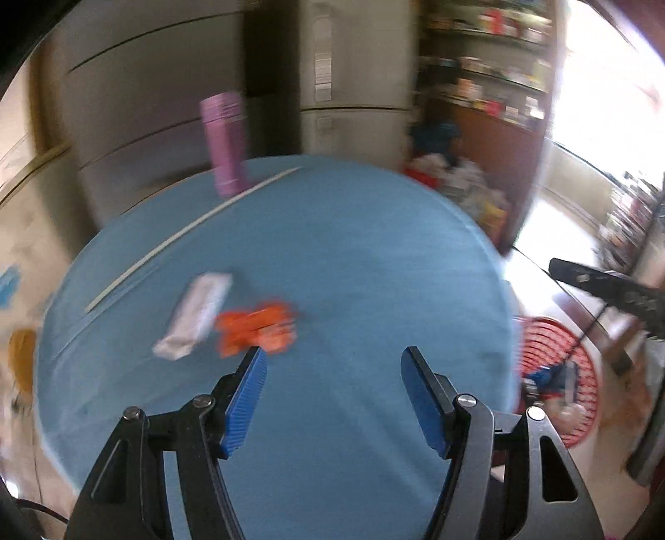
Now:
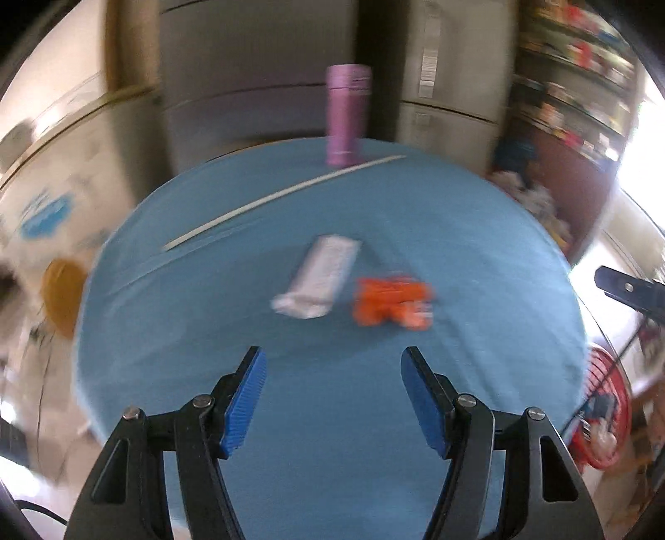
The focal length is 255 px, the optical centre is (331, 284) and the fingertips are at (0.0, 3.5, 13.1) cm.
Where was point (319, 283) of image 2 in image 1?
[189, 324]
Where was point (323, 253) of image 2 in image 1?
[195, 293]
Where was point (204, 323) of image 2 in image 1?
[113, 374]
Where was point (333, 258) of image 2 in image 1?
[203, 297]
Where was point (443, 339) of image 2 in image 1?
[309, 356]
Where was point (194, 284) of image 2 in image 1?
[106, 341]
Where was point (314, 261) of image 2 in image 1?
[187, 302]
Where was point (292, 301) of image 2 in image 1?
[167, 345]
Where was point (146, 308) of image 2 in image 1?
[78, 367]
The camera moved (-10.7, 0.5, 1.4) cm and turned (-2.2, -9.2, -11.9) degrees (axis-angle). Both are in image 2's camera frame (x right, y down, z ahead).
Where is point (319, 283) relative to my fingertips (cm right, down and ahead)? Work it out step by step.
In image 1: (189, 324)
Lens distortion: too large to triangulate
Depth ≈ 24.9 cm
Right of the camera = (x - centre x) × depth / focal length = (319 - 331) × 24.9 / 255 = -1.2 cm
Down from the camera = (y - centre y) × depth / focal length = (283 - 284) × 24.9 / 255 = -0.1 cm
From the fingertips = (right, down, depth) - fingertips = (-1.2, -0.1, 24.9) - (0.0, 3.5, 13.1) = (-1.2, -3.6, 11.8) cm
Between the fingers? no
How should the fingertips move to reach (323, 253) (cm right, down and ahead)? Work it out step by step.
In image 1: (195, 293)
Lens distortion: too large to triangulate
Depth ≈ 27.8 cm
Right of the camera = (x - centre x) × depth / focal length = (323 - 331) × 27.8 / 255 = -0.9 cm
Down from the camera = (y - centre y) × depth / focal length = (253 - 284) × 27.8 / 255 = -3.4 cm
From the fingertips = (right, down, depth) - fingertips = (-0.9, -3.4, 27.8) - (0.0, 3.5, 13.1) = (-0.9, -6.9, 14.7) cm
Between the fingers? no
